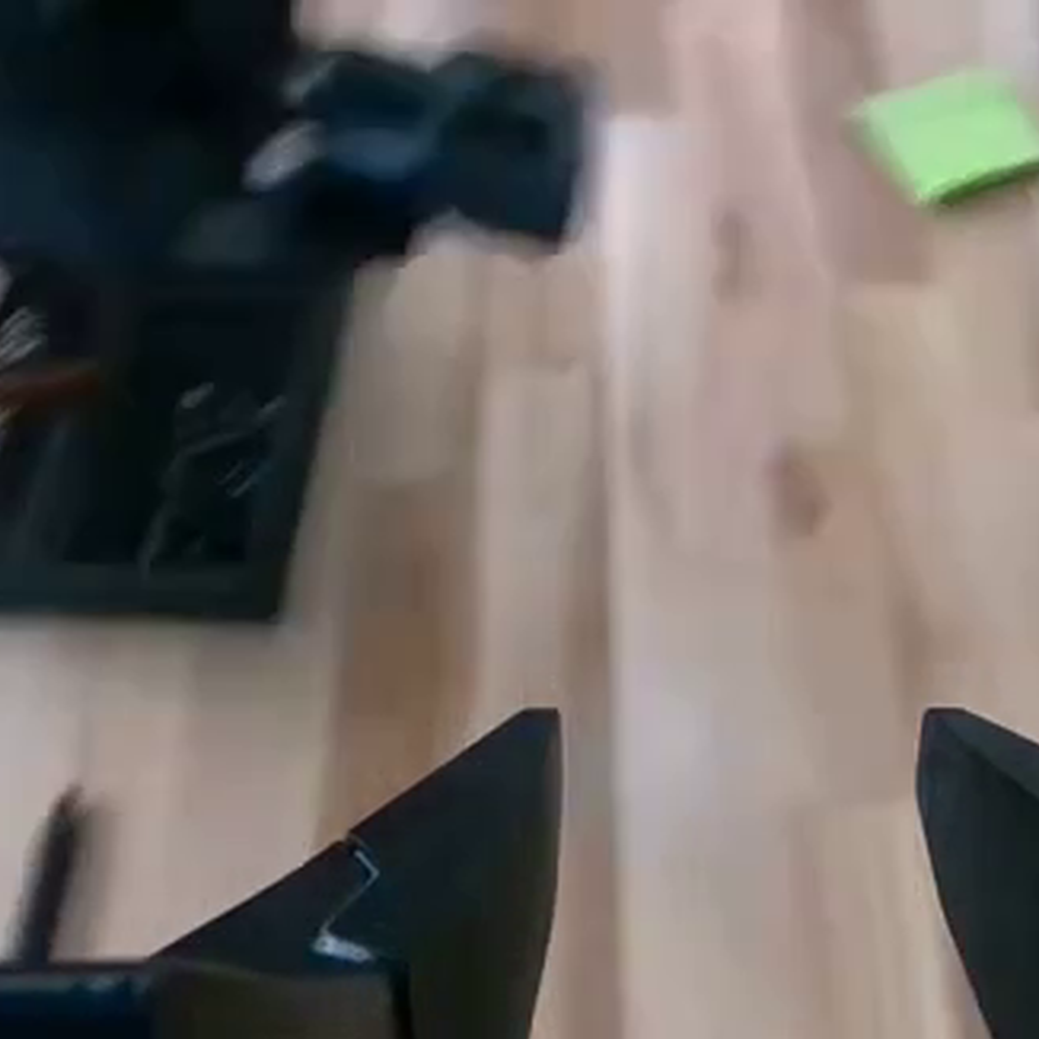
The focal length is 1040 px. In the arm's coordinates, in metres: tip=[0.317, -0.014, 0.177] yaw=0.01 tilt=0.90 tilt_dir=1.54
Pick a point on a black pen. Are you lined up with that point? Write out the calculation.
Black pen: pixel (46, 868)
Where the gripper would land if lowered vertically: (674, 1034)
Offset right in the picture ≈ -0.177 m
Offset up in the picture ≈ 0.042 m
Picture right, in the arm's axes = (cos(yaw), sin(yaw)) = (cos(0.01), sin(0.01)) = (1.000, 0.010)
Picture up, in the arm's axes = (-sin(yaw), cos(yaw)) = (-0.010, 1.000)
Move = offset right · picture right + offset up · picture up = -0.177 · (1.000, 0.010) + 0.042 · (-0.010, 1.000) = (-0.177, 0.040) m
Goal = tip + move = (0.317, -0.014) + (-0.177, 0.040) = (0.140, 0.026) m
Distance to move = √((-0.177)² + 0.040²) = 0.181 m
Lined up (within 0.02 m)? 0.181 ≥ 0.02, so no
